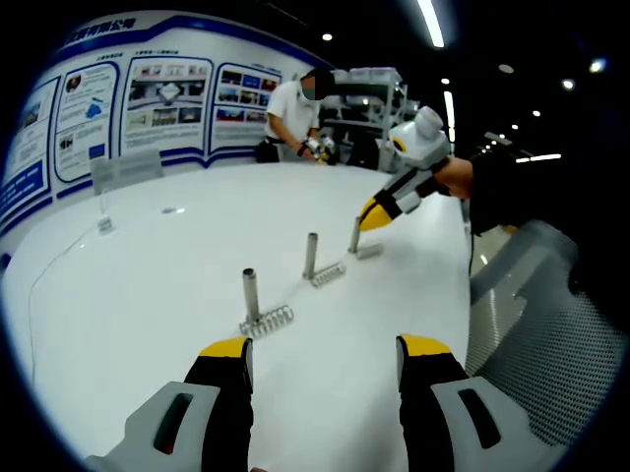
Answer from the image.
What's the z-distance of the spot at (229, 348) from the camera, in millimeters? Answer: 84
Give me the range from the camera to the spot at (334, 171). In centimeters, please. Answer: 120.8
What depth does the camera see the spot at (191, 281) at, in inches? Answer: 8.4
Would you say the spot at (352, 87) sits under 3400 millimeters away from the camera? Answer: yes
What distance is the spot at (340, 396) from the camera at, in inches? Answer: 4.9
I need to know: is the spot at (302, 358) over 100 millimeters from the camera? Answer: yes
